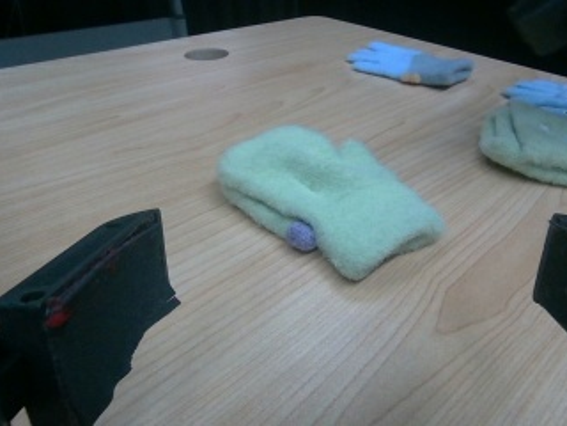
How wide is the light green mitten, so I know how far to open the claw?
11 centimetres
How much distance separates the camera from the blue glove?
33 centimetres
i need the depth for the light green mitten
19 centimetres
